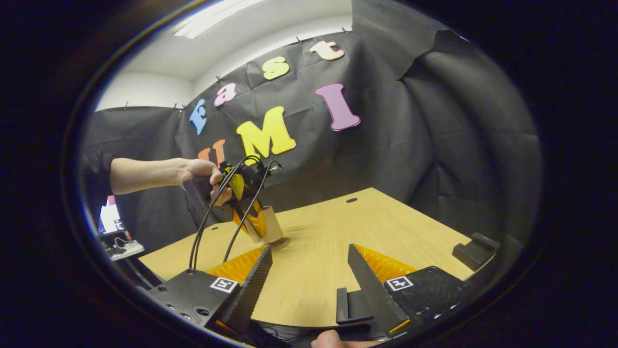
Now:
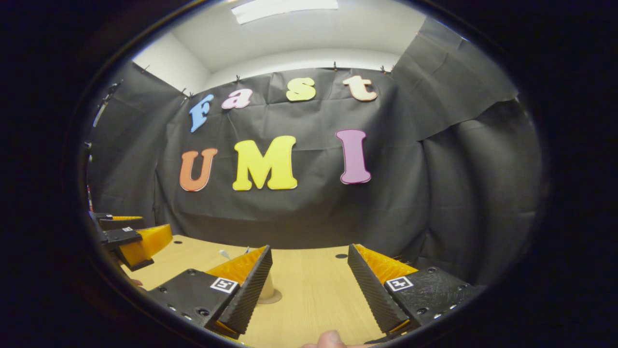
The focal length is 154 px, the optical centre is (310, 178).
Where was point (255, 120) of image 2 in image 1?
[246, 105]
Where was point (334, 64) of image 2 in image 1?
[297, 38]
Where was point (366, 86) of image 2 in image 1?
[332, 47]
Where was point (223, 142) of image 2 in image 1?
[227, 132]
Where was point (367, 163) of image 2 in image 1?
[352, 109]
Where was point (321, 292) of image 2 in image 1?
[327, 228]
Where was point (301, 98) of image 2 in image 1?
[277, 75]
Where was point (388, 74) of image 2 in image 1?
[350, 32]
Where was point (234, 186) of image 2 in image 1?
[247, 163]
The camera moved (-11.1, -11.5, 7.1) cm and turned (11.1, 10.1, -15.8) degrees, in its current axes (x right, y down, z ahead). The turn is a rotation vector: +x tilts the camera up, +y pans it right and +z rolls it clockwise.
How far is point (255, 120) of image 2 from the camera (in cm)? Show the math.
Match in image 1: (246, 105)
Lens distortion: too large to triangulate
Depth ≈ 82.7 cm
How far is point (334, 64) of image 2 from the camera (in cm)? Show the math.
Match in image 1: (297, 38)
Lens distortion: too large to triangulate
Depth ≈ 90.0 cm
